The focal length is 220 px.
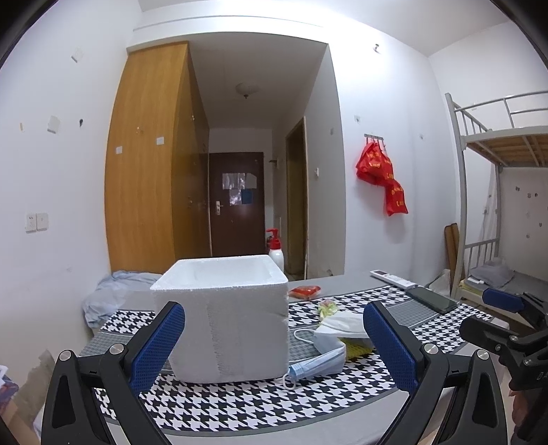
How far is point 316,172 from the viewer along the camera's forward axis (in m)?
2.06

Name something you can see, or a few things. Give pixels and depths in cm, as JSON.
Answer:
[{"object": "houndstooth cloth", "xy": [236, 406], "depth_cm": 20.6}, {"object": "blue face mask", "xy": [315, 363], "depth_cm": 25.3}, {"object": "white foam box", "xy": [223, 318], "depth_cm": 24.2}, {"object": "white mask", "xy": [342, 326], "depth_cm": 33.6}]

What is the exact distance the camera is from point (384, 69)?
1.57 metres

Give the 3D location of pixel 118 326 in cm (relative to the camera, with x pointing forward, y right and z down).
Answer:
(36.8, -36.9, 23.8)

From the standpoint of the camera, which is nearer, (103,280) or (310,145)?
(103,280)

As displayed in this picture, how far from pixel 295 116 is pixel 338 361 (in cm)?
283.1

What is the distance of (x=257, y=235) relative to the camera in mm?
4107

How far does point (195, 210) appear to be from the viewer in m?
2.42

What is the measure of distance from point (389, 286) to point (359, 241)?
3.338 ft

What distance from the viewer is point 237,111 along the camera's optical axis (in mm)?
3151

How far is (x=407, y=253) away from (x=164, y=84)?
8.368ft

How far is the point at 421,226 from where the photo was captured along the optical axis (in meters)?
1.73

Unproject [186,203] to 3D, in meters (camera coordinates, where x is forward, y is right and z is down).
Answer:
(1.954, -0.832, -0.193)

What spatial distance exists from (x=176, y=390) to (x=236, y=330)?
146 millimetres

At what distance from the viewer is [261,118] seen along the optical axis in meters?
3.50

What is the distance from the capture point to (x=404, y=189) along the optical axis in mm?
1659

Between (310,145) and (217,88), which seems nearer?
(310,145)

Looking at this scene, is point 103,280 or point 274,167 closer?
point 103,280
